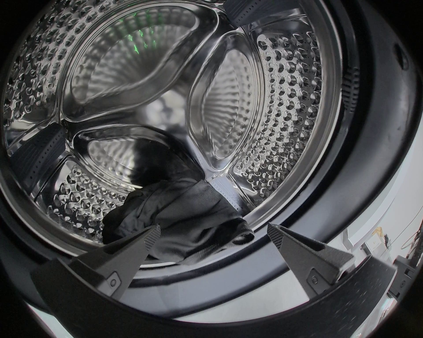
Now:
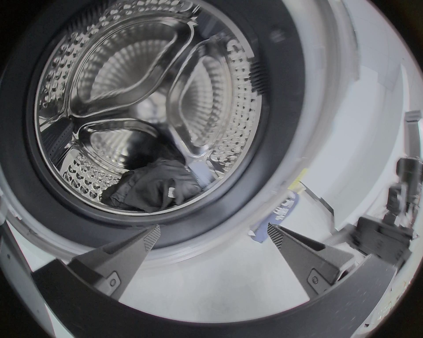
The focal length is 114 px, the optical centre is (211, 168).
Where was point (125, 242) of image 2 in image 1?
on the gripper
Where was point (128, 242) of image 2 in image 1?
on the gripper
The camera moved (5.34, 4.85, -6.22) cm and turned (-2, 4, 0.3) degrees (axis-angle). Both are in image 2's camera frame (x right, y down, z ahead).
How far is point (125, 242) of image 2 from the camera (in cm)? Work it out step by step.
Same point in image 1: it moves with the camera, so can't triangulate
Depth ≈ 5.5 cm
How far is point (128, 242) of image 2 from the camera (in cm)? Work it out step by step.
Same point in image 1: it moves with the camera, so can't triangulate
Depth ≈ 5.7 cm
